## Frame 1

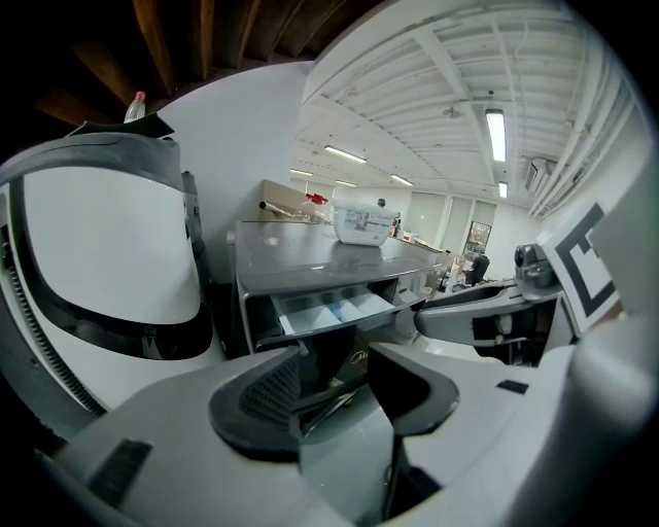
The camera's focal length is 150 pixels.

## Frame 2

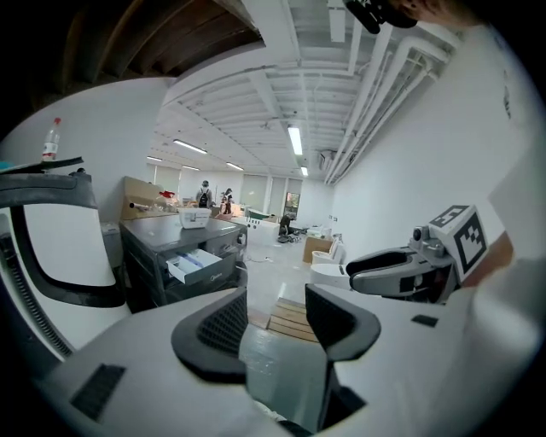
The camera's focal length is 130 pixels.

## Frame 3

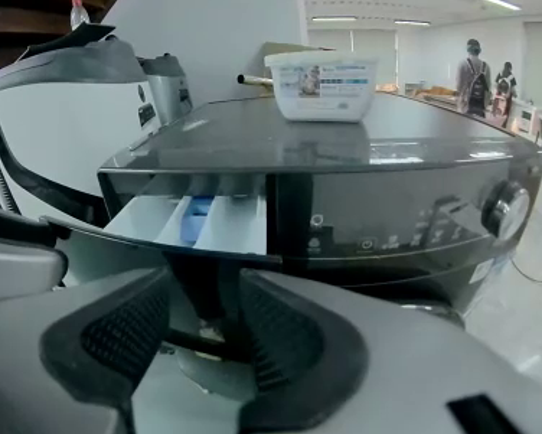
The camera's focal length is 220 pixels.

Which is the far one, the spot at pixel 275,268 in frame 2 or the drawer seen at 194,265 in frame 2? The spot at pixel 275,268 in frame 2.
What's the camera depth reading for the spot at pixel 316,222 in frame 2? 493.0 cm.
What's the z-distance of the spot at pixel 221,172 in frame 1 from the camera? 100.3 cm.
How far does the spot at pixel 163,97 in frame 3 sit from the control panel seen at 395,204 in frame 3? 106.7 cm.
